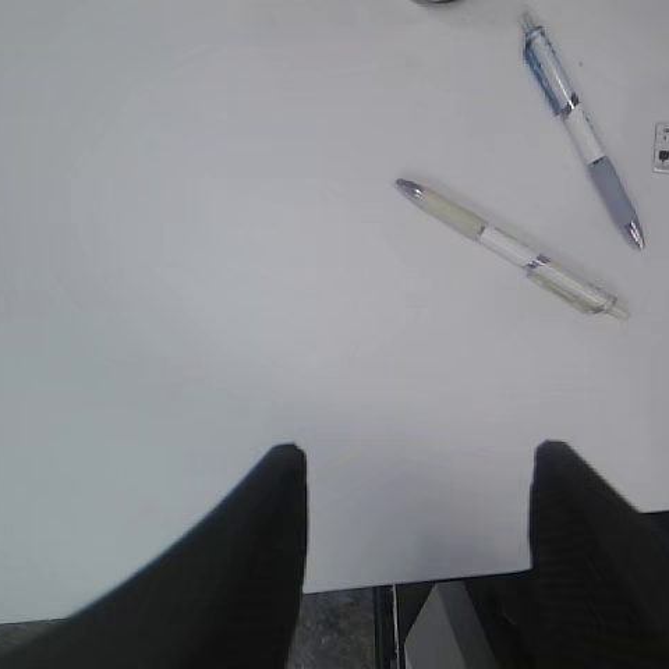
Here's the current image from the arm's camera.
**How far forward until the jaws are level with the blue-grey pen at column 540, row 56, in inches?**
12.3 in

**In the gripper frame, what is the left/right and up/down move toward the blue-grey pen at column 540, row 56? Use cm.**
7.1 cm to the right, 6.8 cm up

